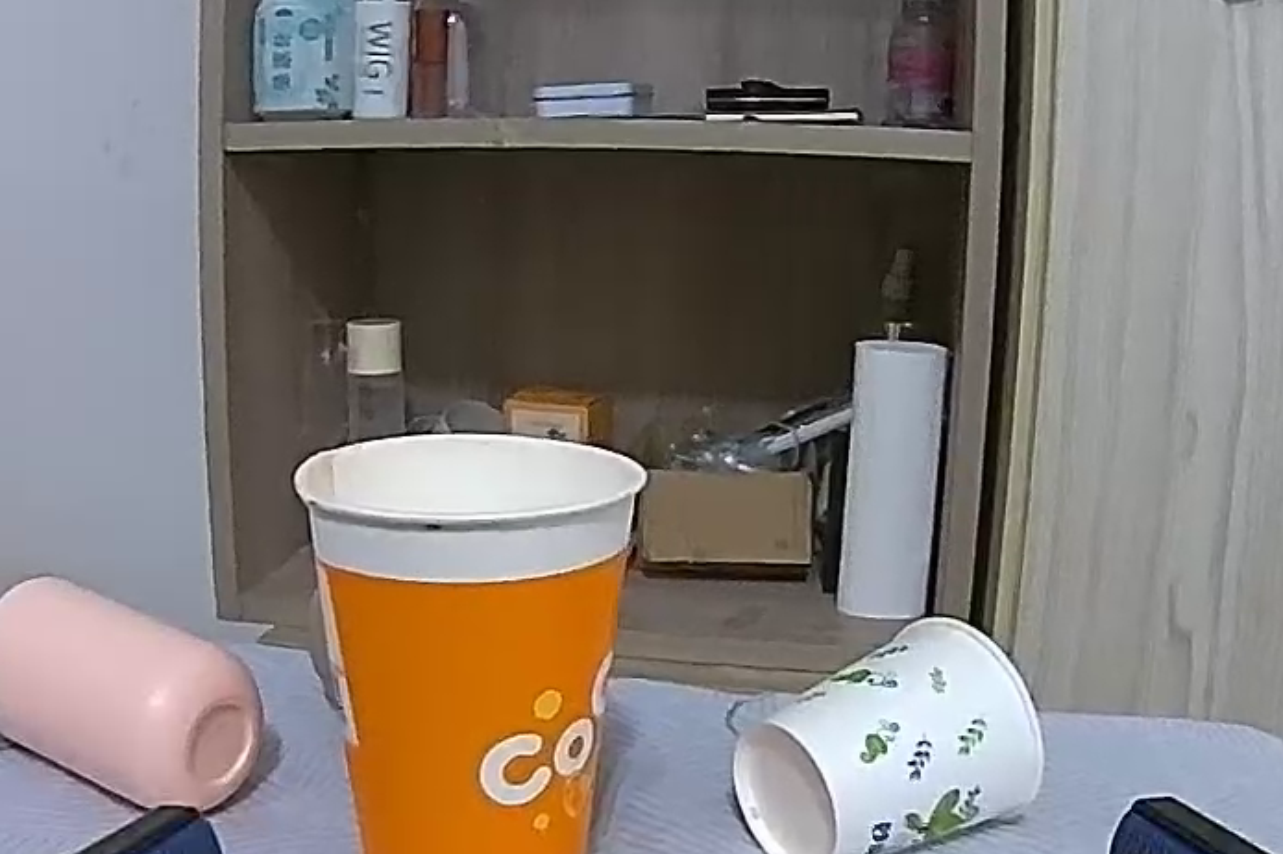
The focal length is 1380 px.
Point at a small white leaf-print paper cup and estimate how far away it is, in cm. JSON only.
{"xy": [891, 751], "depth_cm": 40.4}
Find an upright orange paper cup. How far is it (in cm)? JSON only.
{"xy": [476, 705], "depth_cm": 33.1}
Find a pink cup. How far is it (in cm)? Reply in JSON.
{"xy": [115, 718], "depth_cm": 41.6}
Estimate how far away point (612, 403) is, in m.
1.099
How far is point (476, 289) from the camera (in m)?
1.089
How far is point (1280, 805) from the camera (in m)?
0.458
